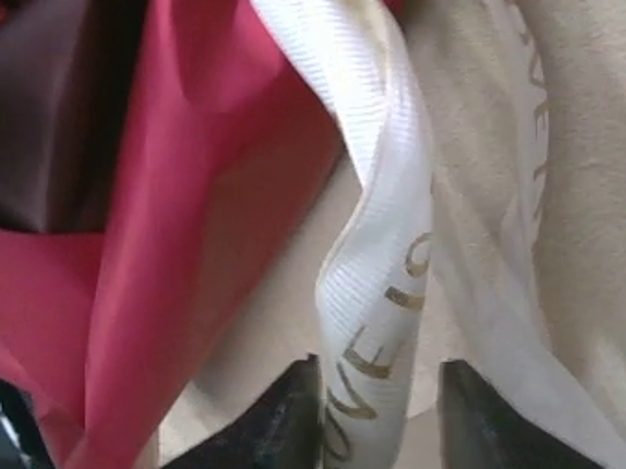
pixel (67, 373) minus pixel (390, 67) depth (centimeters) = 7
depth of pixel (231, 4) (centimeters) = 14
front-most of pixel (325, 26), pixel (67, 10) = pixel (325, 26)
depth of pixel (357, 429) (centimeters) = 12
pixel (464, 58) range from camera (centimeters) = 16
dist pixel (357, 429) to pixel (464, 58) (centimeters) = 8
